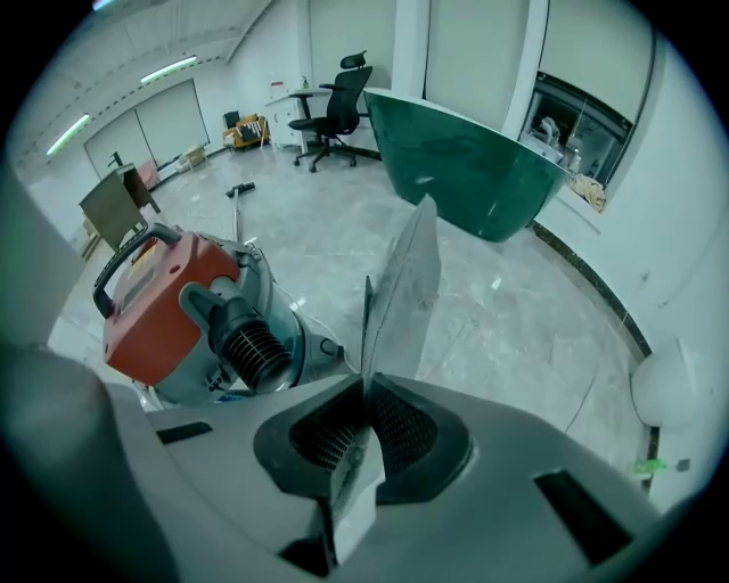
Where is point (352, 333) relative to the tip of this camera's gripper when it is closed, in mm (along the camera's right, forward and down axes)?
(-32, 442, 76)

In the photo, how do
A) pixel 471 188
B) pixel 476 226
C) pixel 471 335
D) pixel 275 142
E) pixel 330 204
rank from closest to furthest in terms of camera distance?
1. pixel 471 335
2. pixel 471 188
3. pixel 476 226
4. pixel 330 204
5. pixel 275 142

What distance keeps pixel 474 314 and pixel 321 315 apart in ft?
1.845

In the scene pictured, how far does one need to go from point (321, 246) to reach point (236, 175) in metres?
1.936

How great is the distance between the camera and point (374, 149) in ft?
5.078

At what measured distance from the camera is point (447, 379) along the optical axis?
1.516 ft

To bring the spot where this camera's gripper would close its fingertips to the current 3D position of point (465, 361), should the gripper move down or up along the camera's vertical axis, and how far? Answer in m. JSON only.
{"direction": "down", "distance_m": 0.168}

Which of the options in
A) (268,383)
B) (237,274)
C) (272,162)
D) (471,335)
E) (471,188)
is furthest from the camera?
(272,162)

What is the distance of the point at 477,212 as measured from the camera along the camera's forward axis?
743mm

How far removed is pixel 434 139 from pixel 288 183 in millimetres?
1154

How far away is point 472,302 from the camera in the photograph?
616 mm

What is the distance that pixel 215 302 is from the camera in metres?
0.138

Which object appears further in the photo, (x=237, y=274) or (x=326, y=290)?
(x=326, y=290)

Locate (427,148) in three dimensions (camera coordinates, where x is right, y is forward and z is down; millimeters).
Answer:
(311, 677, -715)

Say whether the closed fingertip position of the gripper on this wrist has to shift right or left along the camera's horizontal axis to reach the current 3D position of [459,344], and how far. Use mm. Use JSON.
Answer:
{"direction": "right", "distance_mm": 325}

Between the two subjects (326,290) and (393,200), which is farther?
(393,200)

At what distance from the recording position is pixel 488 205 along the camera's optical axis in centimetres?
67.9

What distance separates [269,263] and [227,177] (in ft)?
6.694

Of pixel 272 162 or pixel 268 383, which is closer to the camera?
pixel 268 383

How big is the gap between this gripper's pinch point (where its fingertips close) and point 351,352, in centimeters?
42.9

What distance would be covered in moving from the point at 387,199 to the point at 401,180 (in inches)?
5.93

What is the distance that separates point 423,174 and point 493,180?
0.375 meters

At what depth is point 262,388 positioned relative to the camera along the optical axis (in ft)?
0.407

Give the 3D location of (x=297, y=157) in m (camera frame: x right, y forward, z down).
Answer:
(-0.703, 1.476, -1.428)

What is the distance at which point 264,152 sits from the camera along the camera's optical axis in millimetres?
2171

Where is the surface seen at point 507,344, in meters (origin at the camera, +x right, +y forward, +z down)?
(0.526, 0.516, 0.189)

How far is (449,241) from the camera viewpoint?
0.814 m
